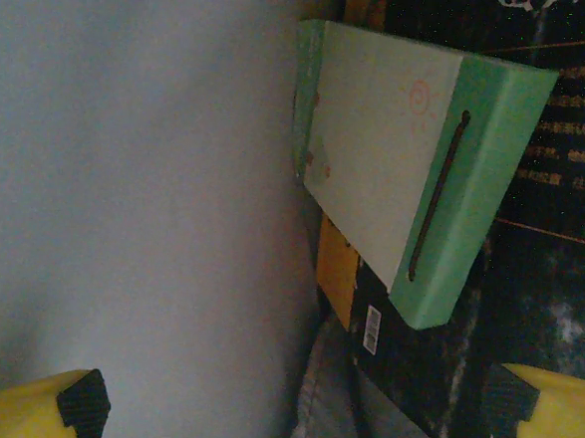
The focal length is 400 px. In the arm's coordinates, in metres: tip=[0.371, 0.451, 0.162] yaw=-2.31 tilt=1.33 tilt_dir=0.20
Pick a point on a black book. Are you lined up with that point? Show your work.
Black book: at (535, 249)
Spot straight below the gripper: (569, 364)
Gap right in the image ≈ -0.003 m
Gap up in the image ≈ 0.035 m
Image right, in the arm's axes = (cos(yaw), sin(yaw)) = (cos(-2.31), sin(-2.31)) = (-0.674, -0.739)
Image up, in the arm's axes = (-sin(yaw), cos(yaw)) = (0.739, -0.674)
Move = gap right · image right + gap up · image up = -0.003 · (-0.674, -0.739) + 0.035 · (0.739, -0.674) = (0.028, -0.021) m
Goal = tip + move = (0.371, 0.451) + (0.028, -0.021) = (0.399, 0.430) m
Length of the move = √(0.028² + (-0.021)²) = 0.035 m
Lined up (within 0.02 m)? 0.035 ≥ 0.02, so no
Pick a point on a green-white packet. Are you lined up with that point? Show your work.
Green-white packet: at (396, 169)
Spot straight below the gripper: (569, 364)
Gap right in the image ≈ -0.029 m
Gap up in the image ≈ 0.067 m
Image right, in the arm's axes = (cos(yaw), sin(yaw)) = (cos(-2.31), sin(-2.31)) = (-0.674, -0.739)
Image up, in the arm's axes = (-sin(yaw), cos(yaw)) = (0.739, -0.674)
Move = gap right · image right + gap up · image up = -0.029 · (-0.674, -0.739) + 0.067 · (0.739, -0.674) = (0.069, -0.024) m
Goal = tip + move = (0.371, 0.451) + (0.069, -0.024) = (0.440, 0.427) m
Length of the move = √(0.069² + (-0.024)²) = 0.073 m
Lined up (within 0.02 m)? 0.073 ≥ 0.02, so no
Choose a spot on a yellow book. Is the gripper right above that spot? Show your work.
Yellow book: at (338, 269)
Spot straight below the gripper: (569, 364)
Gap right in the image ≈ -0.127 m
Gap up in the image ≈ 0.038 m
Image right, in the arm's axes = (cos(yaw), sin(yaw)) = (cos(-2.31), sin(-2.31)) = (-0.674, -0.739)
Image up, in the arm's axes = (-sin(yaw), cos(yaw)) = (0.739, -0.674)
Move = gap right · image right + gap up · image up = -0.127 · (-0.674, -0.739) + 0.038 · (0.739, -0.674) = (0.114, 0.068) m
Goal = tip + move = (0.371, 0.451) + (0.114, 0.068) = (0.485, 0.519) m
Length of the move = √(0.114² + 0.068²) = 0.133 m
Lined up (within 0.02 m)? 0.133 ≥ 0.02, so no
